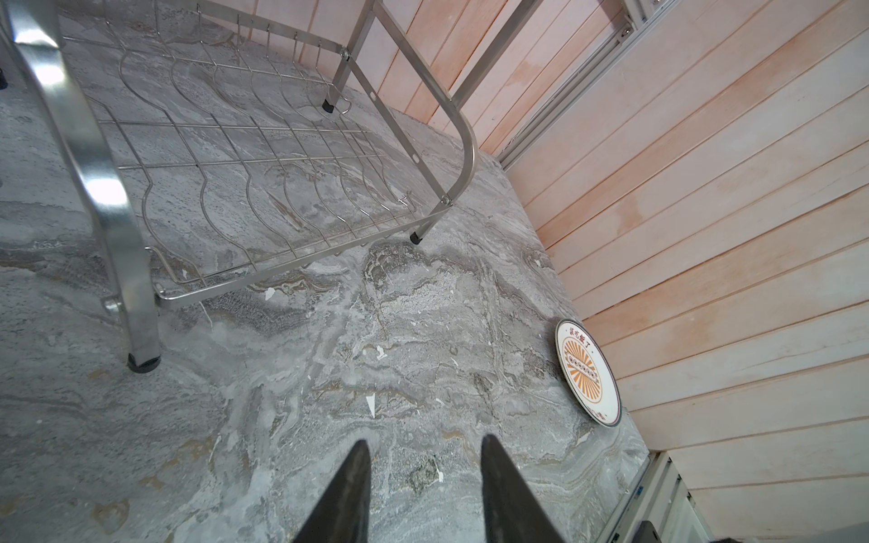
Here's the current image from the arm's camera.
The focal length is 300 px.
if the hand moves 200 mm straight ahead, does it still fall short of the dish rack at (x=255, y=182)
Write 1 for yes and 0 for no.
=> 1
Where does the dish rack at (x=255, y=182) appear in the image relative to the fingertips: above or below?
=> above
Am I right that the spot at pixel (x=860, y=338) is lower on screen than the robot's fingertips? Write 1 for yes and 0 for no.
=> 0
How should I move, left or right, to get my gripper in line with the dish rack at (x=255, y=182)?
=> left
